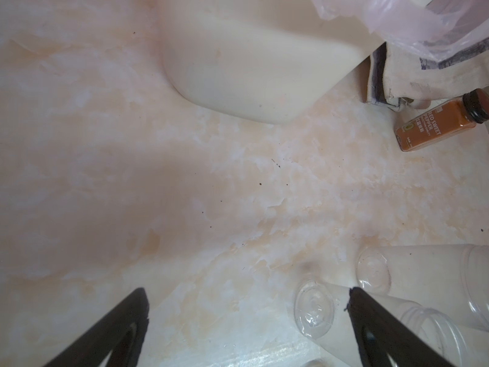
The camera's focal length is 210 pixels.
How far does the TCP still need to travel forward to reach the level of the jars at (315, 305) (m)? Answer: Approx. 0.080 m.
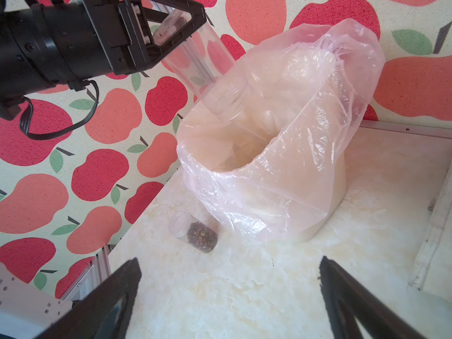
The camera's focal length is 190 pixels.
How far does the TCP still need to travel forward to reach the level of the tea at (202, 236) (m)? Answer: Approx. 0.265 m.
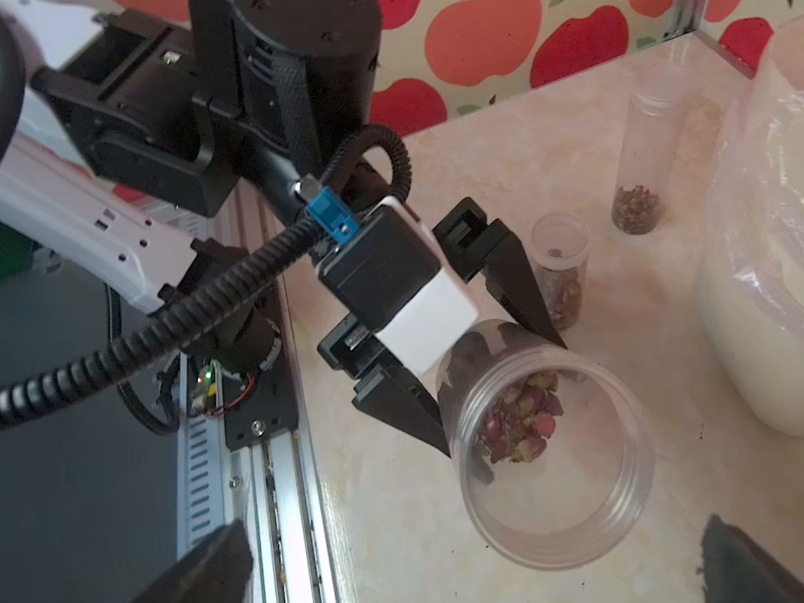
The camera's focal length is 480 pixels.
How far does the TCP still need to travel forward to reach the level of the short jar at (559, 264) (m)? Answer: Approx. 0.323 m.
